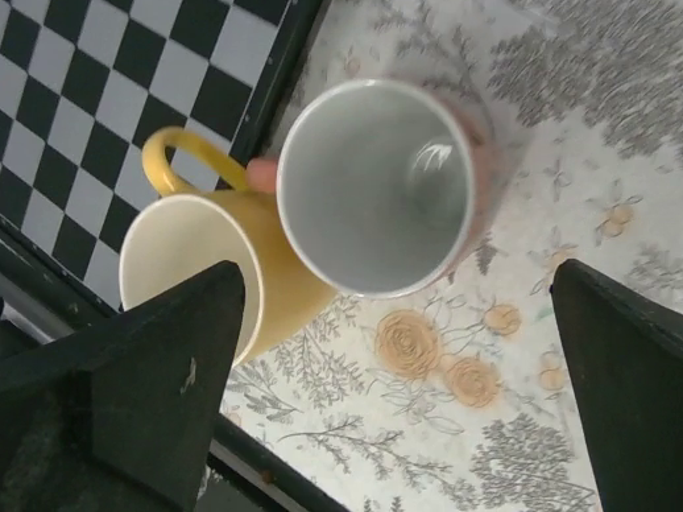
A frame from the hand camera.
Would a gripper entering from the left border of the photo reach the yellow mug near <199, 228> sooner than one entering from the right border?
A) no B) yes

B) yes

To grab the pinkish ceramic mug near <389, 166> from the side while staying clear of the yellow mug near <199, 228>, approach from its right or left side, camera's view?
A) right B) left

A) right

